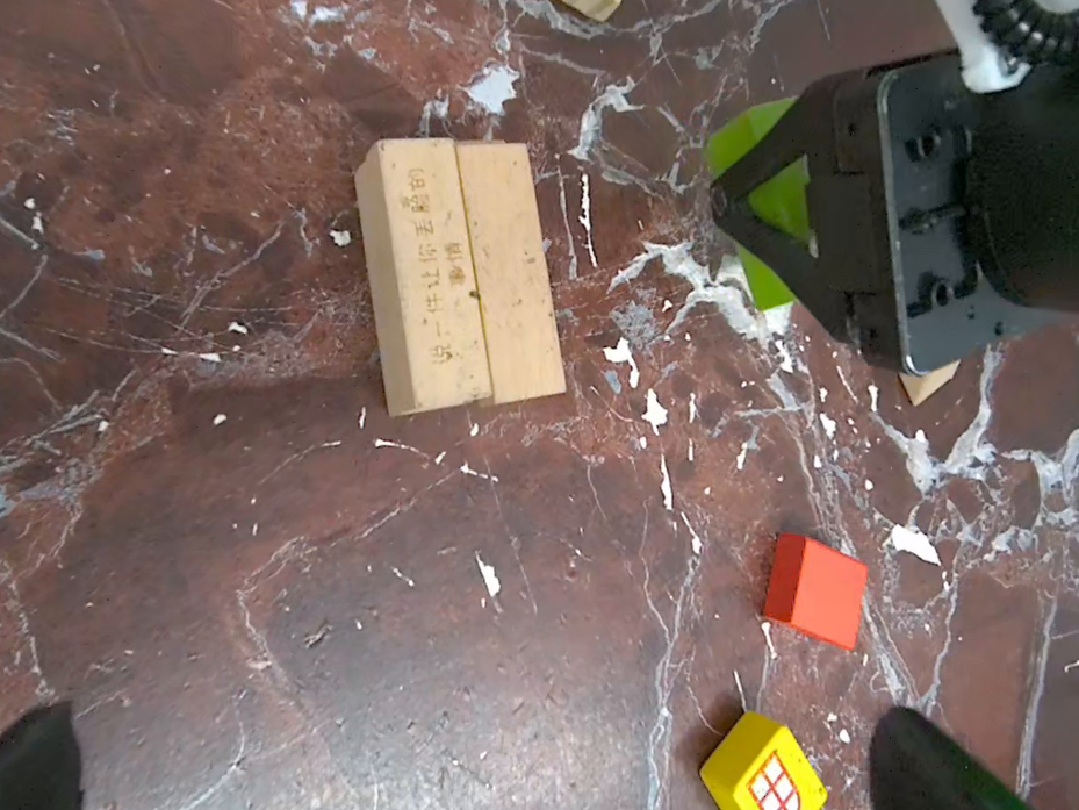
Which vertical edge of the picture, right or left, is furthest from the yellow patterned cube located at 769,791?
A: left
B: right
A: left
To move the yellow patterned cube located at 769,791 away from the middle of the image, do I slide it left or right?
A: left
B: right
B: right
